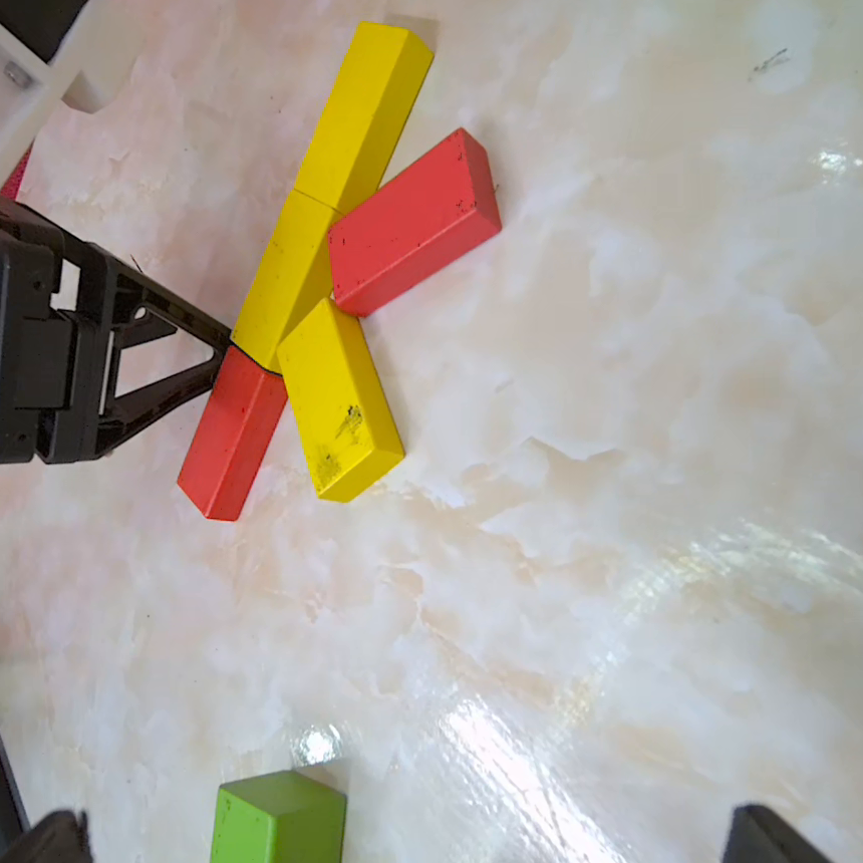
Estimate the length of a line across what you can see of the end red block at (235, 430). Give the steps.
Actual size ≈ 5.9 cm
Endpoints: (203, 513), (260, 368)
Size in the image = √((260 - 203)² + (513 - 368)²) = 156 px
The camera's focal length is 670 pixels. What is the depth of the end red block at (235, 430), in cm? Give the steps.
Depth = focal length · actual size / size in the image = 670 · 5.9 / 156 = 25.3 cm
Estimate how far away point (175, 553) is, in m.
0.301
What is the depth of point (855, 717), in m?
0.136
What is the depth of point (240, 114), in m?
0.322
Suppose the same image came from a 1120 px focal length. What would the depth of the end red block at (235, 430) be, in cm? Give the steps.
Depth = focal length · actual size / size in the image = 1120 · 5.9 / 156 = 42.4 cm
